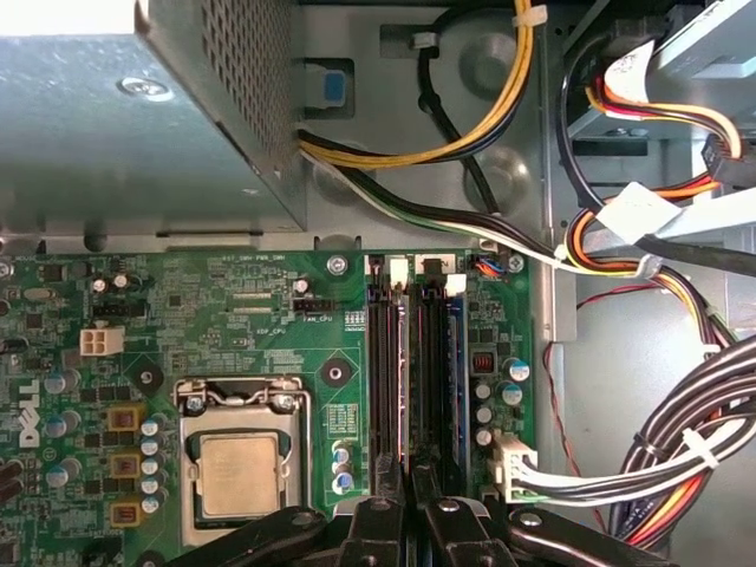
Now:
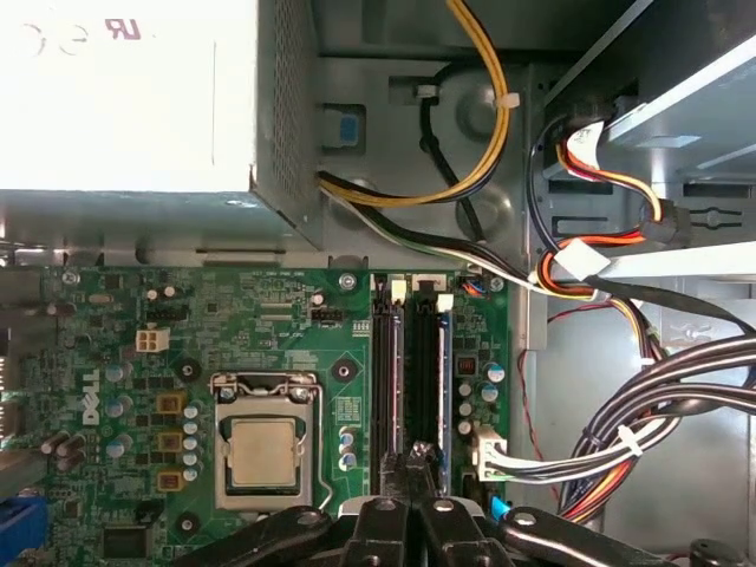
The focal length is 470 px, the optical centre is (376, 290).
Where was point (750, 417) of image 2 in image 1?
out of view
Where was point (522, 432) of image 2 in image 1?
[551, 442]
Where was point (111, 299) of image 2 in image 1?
[52, 294]
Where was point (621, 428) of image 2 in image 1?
[688, 432]
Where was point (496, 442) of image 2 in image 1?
[524, 454]
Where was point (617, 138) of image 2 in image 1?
[670, 64]
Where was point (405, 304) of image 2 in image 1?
[407, 289]
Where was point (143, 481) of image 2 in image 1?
[95, 514]
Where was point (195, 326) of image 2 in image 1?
[155, 324]
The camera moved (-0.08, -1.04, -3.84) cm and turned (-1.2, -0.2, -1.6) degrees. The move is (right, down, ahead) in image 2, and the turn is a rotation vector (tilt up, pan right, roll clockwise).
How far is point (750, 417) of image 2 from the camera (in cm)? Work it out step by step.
In image 1: out of view, so can't triangulate
Estimated depth: about 25.5 cm
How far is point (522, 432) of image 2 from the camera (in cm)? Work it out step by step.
In image 1: (551, 442)
Lens distortion: small
Without the rotation = (551, 442) rotated by (1.2, 0.2, 1.6) degrees = (548, 436)
Parallax in x = 548 - 522 = 26 px
Pixels from centre = 548 - 376 = 172 px
Depth = (focal length * move right - pixels from centre * move ahead) / parallax = (470 * (-0.08) - 172 * (-3.84)) / 26 = (-37.6 - (-660.48)) / 26 = 622.88 / 26 = 24.0 cm
